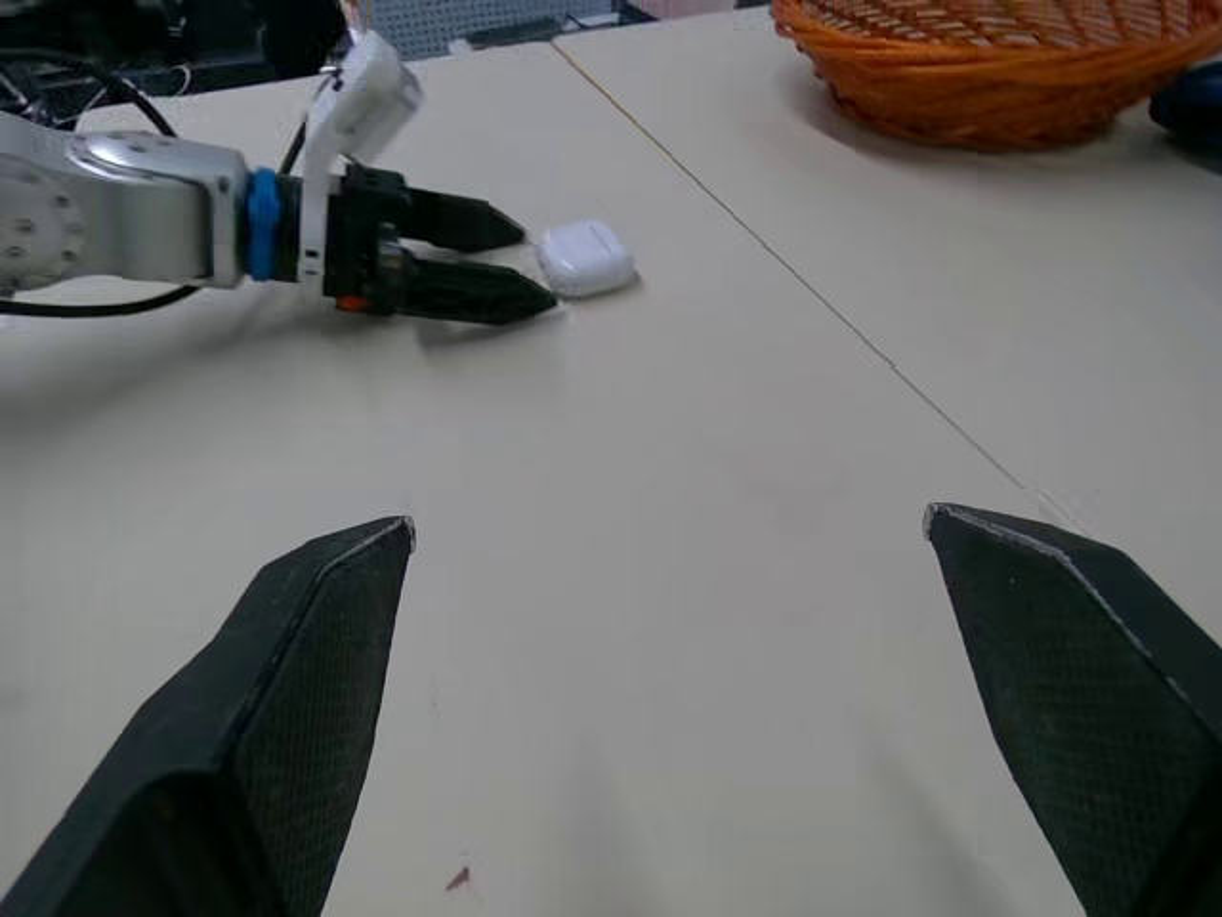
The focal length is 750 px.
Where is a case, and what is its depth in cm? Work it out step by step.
Pixel: (587, 256)
Endpoints: (543, 271), (626, 247)
Size in pixels = √((626 − 543)² + (271 − 247)²) = 86 px
Actual size ≈ 4.6 cm
Distance from the camera = focal length × actual size ÷ size in pixels = 750 × 4.6 ÷ 86 = 40.1 cm
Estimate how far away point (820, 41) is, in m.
0.48
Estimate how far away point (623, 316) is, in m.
0.38
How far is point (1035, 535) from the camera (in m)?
0.08
